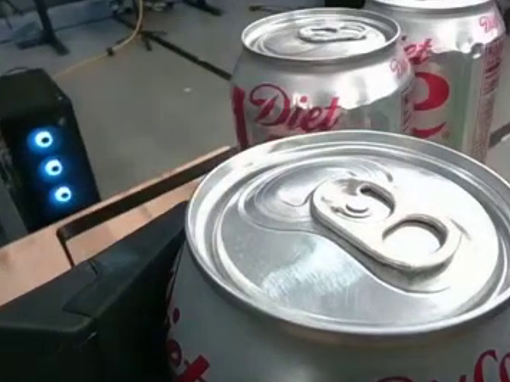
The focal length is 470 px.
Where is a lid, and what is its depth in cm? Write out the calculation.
Position in the image: (308, 35)
Edge pixels: (243, 34), (398, 34)
Size in the image = 398 - 243 = 155 px
Real size ≈ 5.3 cm
Depth = focal length * real size / size in the image = 470 * 5.3 / 155 = 16.1 cm
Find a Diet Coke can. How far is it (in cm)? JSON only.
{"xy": [321, 79], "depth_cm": 14.0}
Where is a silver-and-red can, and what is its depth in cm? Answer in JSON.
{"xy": [443, 7], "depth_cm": 17.7}
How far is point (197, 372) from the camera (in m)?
0.063
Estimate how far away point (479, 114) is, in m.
0.197
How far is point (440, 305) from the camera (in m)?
0.062
